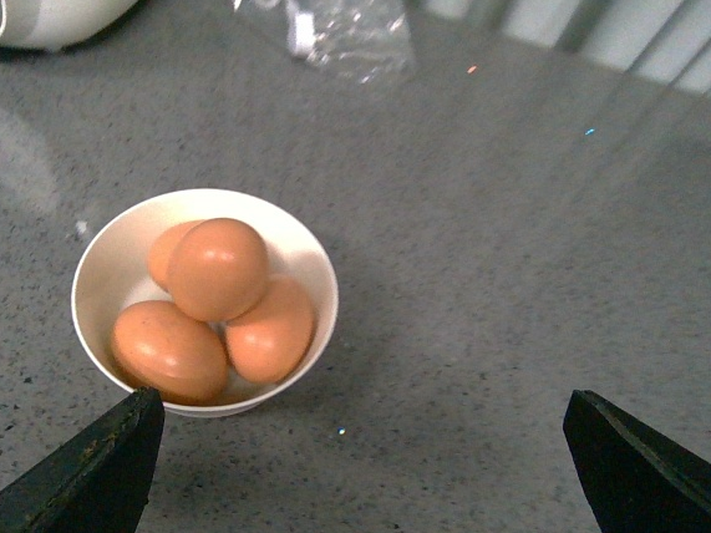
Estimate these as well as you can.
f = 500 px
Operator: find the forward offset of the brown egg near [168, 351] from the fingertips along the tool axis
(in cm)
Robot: 9.2
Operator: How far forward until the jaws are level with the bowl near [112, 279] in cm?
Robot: 13.3
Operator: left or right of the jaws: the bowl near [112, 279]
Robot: left
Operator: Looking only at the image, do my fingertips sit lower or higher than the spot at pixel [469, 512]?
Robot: higher
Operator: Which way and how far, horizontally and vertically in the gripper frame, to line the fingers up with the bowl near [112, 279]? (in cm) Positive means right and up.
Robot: (-10.6, -4.4)
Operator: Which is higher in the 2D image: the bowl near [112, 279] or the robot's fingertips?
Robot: the bowl near [112, 279]
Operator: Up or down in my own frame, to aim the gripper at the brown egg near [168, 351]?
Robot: down
